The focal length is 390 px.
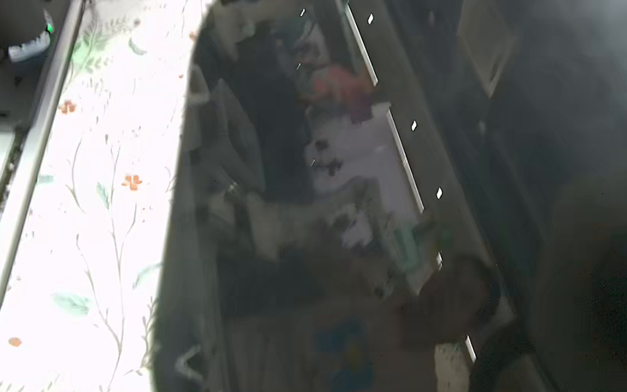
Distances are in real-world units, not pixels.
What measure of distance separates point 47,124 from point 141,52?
0.111m

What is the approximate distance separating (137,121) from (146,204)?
3.22 inches

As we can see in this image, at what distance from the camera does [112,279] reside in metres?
0.318

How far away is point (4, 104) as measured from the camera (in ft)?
1.142

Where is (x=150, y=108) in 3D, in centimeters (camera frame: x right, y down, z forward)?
(-15.3, -8.1, 39.0)

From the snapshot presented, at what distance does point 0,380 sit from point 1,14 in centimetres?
25.5

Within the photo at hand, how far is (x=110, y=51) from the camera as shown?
408mm

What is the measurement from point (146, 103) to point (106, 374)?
8.51 inches

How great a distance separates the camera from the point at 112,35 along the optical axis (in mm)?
418

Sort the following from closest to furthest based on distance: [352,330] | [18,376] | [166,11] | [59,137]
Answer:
[352,330]
[18,376]
[59,137]
[166,11]

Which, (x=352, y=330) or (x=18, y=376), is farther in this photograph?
(x=18, y=376)

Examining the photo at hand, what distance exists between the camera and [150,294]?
319 mm

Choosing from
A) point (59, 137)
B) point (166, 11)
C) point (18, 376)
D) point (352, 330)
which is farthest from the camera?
point (166, 11)

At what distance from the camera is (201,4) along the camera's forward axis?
1.552ft

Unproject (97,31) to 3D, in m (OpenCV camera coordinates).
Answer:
(-0.221, -0.162, 0.416)

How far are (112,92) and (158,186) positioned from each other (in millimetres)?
108

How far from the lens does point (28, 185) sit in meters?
0.334

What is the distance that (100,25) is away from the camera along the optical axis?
1.379ft

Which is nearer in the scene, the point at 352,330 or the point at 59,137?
the point at 352,330

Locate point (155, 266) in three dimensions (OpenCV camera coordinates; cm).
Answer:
(-11.7, 4.7, 32.9)

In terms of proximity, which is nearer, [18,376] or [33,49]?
[18,376]

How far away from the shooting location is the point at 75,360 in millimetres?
292
